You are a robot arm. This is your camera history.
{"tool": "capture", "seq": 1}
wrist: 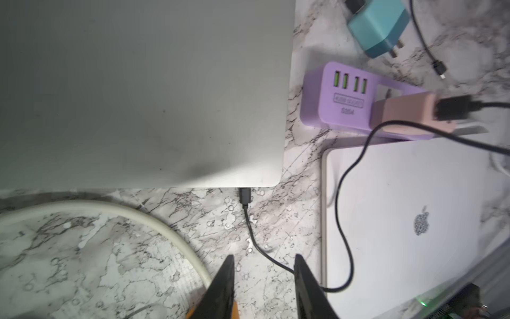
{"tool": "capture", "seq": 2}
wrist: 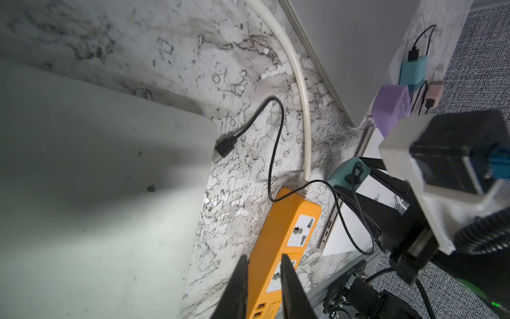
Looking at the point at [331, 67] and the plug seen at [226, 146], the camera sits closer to the plug seen at [226, 146].
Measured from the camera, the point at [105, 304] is 10.5 cm away.
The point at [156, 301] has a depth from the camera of 12.6 cm.
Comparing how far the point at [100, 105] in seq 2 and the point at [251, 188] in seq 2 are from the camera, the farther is the point at [251, 188] in seq 2.
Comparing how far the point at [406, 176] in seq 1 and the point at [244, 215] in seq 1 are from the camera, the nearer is the point at [244, 215] in seq 1.
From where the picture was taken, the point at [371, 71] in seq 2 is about 22.0 cm away.
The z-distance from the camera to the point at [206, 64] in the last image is 11.3 cm.
